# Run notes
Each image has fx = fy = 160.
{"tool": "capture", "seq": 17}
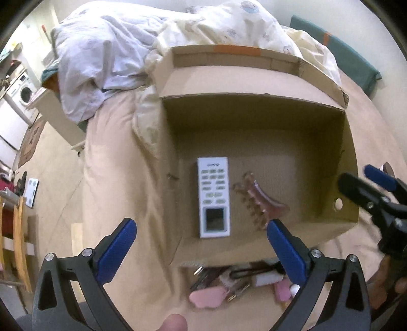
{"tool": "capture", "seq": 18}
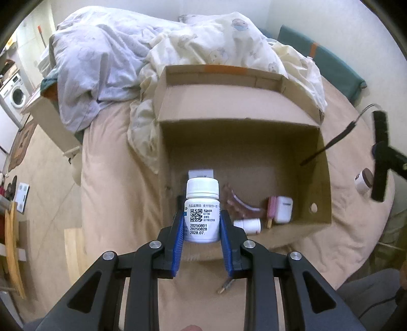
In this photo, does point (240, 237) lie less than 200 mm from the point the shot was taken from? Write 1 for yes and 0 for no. 1
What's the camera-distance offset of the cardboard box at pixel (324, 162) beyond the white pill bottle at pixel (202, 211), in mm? 115
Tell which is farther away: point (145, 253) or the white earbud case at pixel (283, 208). white earbud case at pixel (283, 208)
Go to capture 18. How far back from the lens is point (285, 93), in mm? 313
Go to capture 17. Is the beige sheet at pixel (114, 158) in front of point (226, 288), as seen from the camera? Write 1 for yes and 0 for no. 0
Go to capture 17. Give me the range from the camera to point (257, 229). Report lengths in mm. 233
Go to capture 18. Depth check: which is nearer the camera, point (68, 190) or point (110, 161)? point (110, 161)
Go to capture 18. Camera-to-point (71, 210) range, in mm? 699
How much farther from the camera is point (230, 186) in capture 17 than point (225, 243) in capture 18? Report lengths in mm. 158
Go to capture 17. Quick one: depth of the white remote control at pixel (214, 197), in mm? 226
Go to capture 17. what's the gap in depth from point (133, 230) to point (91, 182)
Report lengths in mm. 176
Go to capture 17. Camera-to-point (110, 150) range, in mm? 302
